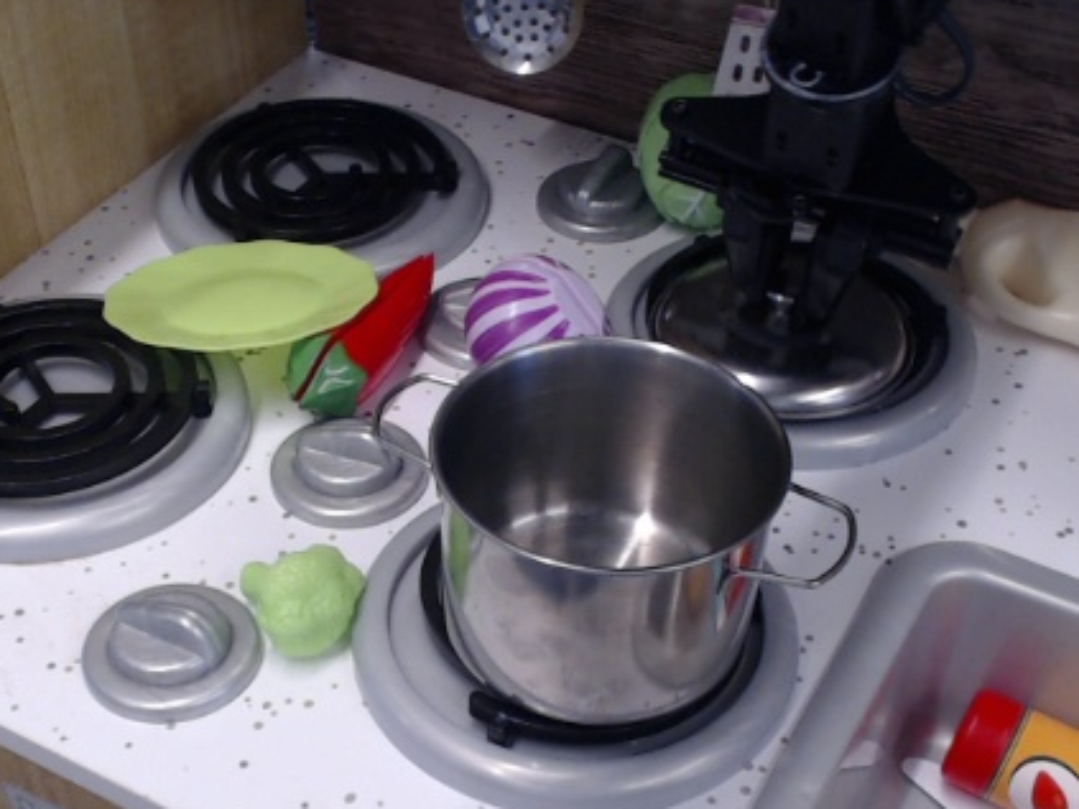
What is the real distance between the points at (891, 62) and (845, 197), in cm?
6.3
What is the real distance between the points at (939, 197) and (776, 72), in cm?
7.0
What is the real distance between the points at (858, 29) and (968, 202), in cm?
7.7
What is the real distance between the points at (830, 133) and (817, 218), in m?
0.046
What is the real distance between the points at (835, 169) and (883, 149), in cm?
2.3
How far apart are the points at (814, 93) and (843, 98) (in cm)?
0.8
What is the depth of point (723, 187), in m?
0.518
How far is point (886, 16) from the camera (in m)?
0.429
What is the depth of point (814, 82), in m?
0.443
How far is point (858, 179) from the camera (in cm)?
48.3
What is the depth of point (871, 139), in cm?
48.7
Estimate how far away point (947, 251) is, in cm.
49.2
